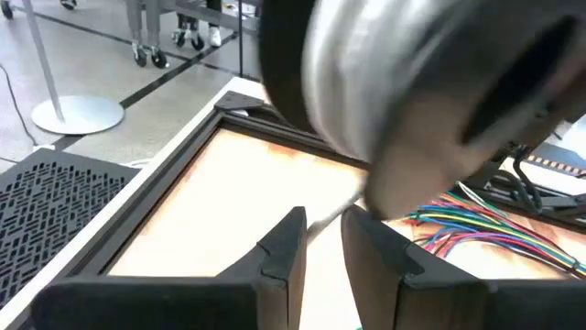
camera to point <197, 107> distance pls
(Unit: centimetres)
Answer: It's 187.2 cm away.
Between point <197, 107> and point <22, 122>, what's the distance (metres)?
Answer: That's roughly 0.846 m.
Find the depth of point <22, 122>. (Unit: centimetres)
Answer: That's 140.3 cm.
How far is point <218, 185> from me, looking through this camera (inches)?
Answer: Approximately 13.0 in.
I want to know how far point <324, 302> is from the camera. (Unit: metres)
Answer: 0.250 m.
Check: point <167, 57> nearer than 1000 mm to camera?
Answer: No.
